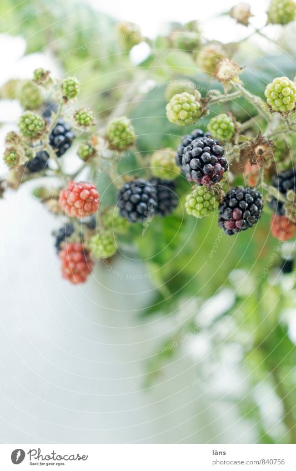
| object width the ripe black blackberry @ (204, 161) | 2 cm |
| viewer distance to the ripe black blackberry @ (204, 161) | 29 cm |
| sensor-to-unripe green blackberry @ (281, 95) distance | 29 cm |
